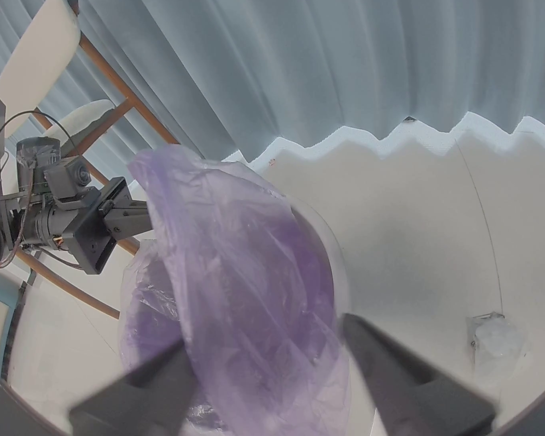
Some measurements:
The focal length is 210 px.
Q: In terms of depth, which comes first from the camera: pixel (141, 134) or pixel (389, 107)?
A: pixel (389, 107)
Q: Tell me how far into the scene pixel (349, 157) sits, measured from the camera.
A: 0.536 m
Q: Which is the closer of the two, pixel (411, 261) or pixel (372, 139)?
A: pixel (411, 261)
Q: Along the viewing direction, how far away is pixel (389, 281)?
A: 0.314 m
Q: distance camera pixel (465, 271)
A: 0.256 m
